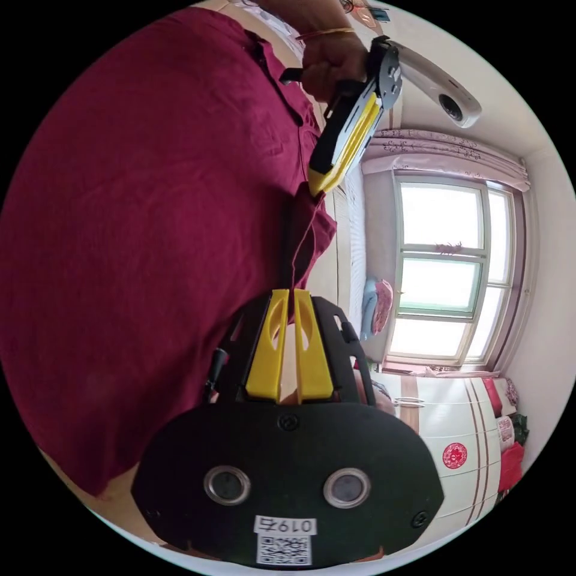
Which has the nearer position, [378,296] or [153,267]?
[153,267]

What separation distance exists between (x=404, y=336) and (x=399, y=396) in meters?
1.406

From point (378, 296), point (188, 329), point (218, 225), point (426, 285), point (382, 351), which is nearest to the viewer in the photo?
point (188, 329)

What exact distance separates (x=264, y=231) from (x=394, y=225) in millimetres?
2931

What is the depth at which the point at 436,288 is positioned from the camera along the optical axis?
2.524 meters

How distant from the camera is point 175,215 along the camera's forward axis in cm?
11.0

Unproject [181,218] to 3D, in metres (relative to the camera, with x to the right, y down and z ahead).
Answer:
(-0.090, -0.062, 0.116)

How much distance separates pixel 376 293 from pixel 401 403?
185.6 centimetres

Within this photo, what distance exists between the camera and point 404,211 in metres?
2.354

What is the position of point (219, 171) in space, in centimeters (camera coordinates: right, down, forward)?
(-7.3, -12.7, 14.0)

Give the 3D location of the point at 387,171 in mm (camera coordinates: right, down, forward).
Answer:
(1607, -1950, 2013)

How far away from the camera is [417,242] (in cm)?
243.5

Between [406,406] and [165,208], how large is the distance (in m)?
3.318

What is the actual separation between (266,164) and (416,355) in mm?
4390

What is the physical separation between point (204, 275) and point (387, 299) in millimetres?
2606

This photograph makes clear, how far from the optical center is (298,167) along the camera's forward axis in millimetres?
292

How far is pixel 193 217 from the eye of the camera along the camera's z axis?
125mm

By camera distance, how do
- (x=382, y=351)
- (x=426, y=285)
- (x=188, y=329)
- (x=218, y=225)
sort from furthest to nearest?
(x=382, y=351), (x=426, y=285), (x=218, y=225), (x=188, y=329)

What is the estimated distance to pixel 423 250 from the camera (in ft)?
7.943

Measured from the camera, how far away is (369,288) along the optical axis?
2285mm

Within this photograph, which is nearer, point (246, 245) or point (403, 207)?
point (246, 245)

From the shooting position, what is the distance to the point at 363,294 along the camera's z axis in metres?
2.249

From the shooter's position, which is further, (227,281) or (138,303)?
(227,281)
